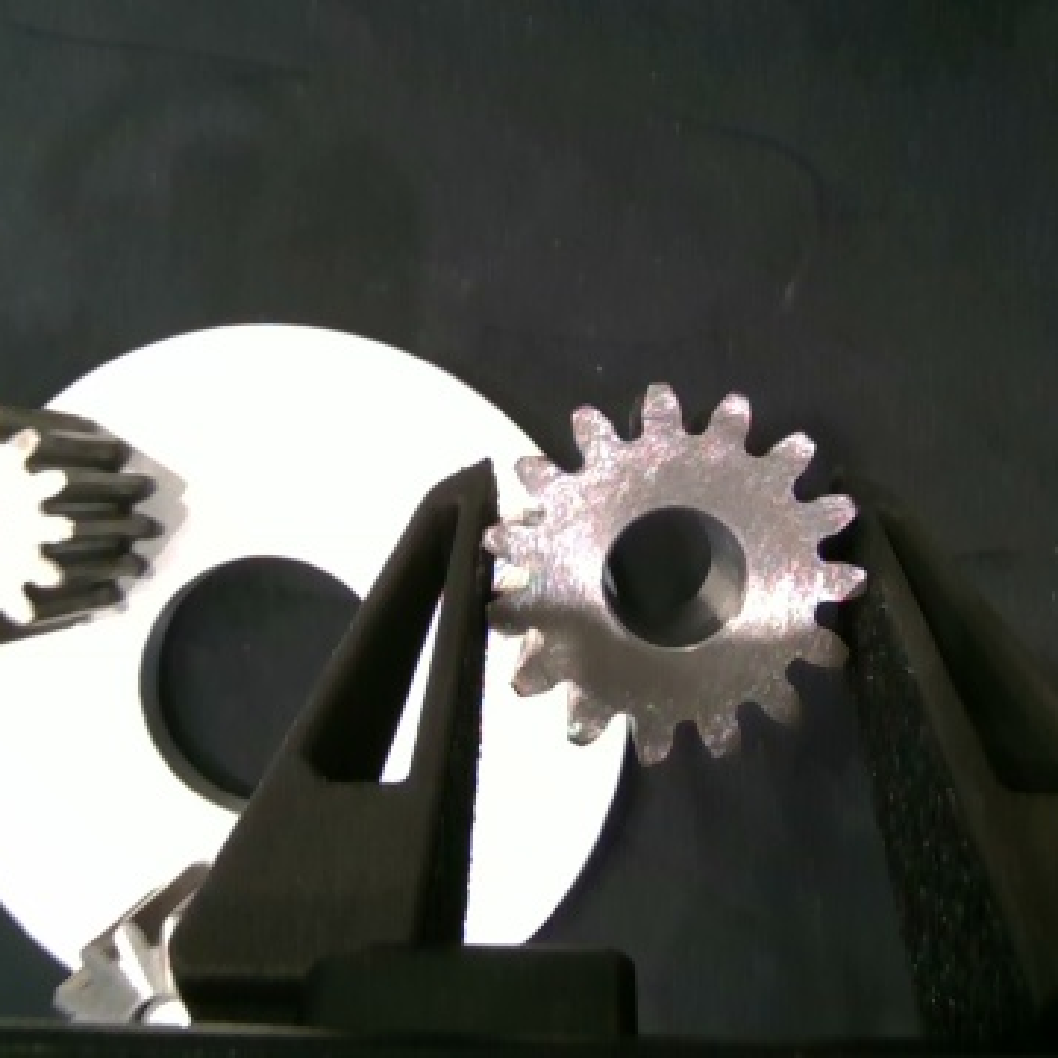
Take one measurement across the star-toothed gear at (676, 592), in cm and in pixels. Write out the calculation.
Real span ≈ 3.7 cm
Endpoints: (658, 386), (688, 722)
Span in the image = √((688 - 658)² + (722 - 386)²) = 337 px
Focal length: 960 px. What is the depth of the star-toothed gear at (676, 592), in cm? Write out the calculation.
Distance from the camera = focal length × real span / span in the image = 960 × 3.7 / 337 = 10.5 cm
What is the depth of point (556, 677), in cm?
10.5
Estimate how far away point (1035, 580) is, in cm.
18.7
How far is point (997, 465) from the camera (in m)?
0.186
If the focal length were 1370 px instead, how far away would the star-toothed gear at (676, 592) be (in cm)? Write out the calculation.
Distance from the camera = focal length × real span / span in the image = 1370 × 3.7 / 337 = 15.0 cm
